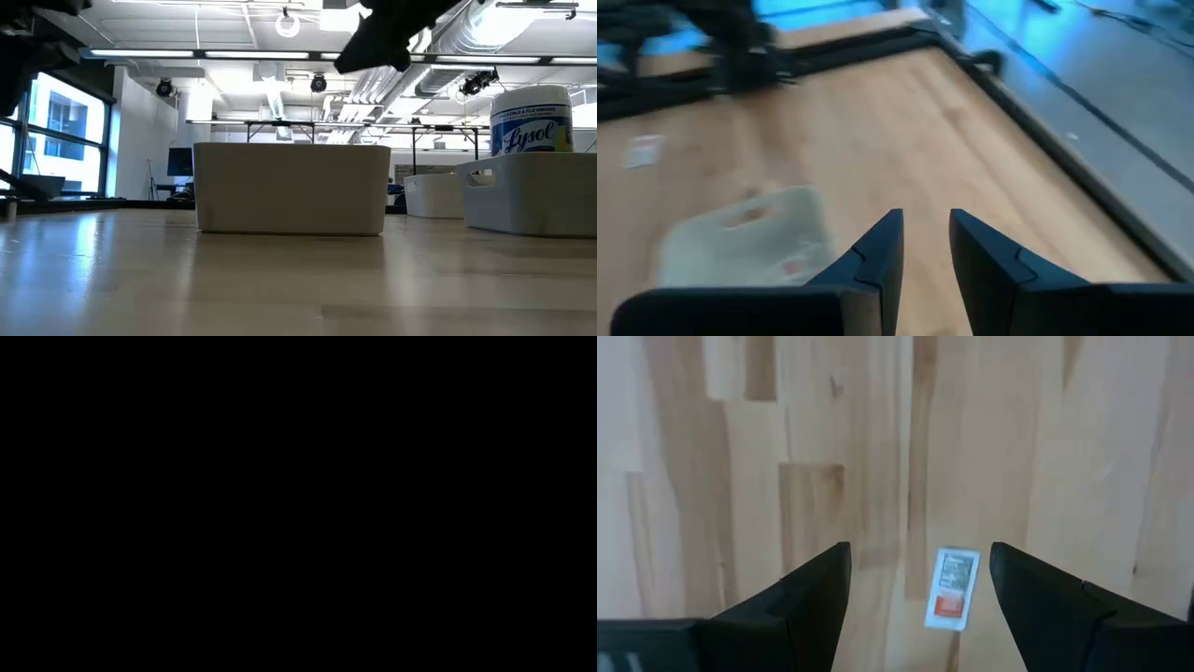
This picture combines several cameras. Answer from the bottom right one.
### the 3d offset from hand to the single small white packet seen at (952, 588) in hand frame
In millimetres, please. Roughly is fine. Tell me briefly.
Roughly 31 mm right, 79 mm down and 94 mm forward.

